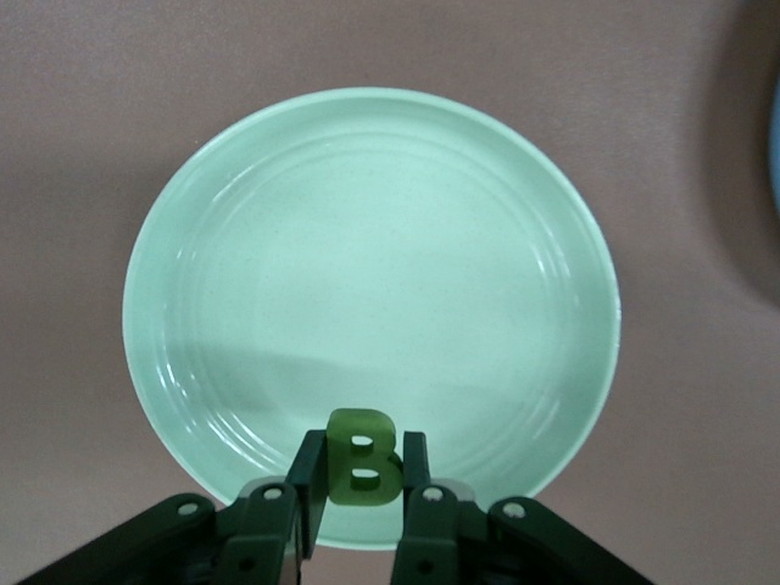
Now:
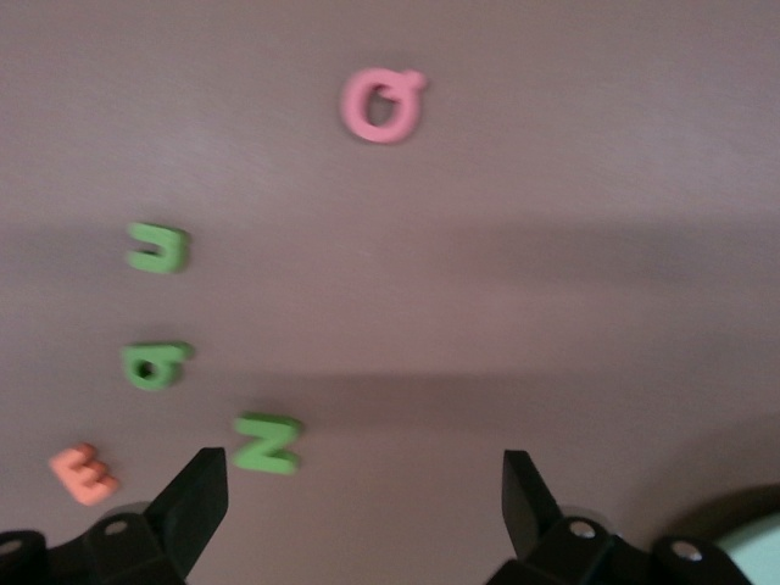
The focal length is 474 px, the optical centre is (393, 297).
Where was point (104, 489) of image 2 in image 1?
out of view
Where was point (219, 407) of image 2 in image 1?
out of view
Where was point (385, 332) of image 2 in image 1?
out of view
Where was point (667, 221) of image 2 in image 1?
out of view
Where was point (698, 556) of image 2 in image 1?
on the gripper
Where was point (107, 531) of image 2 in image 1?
on the gripper
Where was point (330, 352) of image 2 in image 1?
out of view
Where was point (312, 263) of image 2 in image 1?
out of view
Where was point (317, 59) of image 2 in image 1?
out of view
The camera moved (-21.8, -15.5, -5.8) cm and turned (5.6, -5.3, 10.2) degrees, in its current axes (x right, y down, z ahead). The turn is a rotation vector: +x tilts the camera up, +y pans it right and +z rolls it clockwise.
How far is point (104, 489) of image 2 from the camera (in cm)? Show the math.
Match in image 1: out of view, so can't triangulate
Depth ≈ 26.7 cm
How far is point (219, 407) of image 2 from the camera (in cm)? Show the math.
Match in image 1: out of view, so can't triangulate
Depth ≈ 25.9 cm
